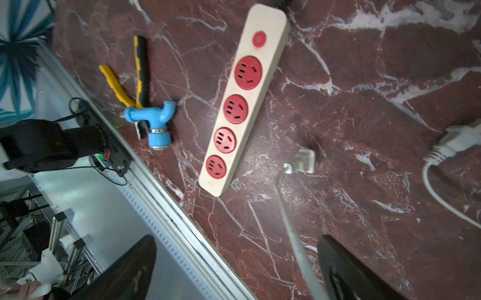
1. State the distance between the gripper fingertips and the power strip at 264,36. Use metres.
0.195 m
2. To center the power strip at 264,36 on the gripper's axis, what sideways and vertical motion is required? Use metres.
right by 0.030 m, up by 0.107 m
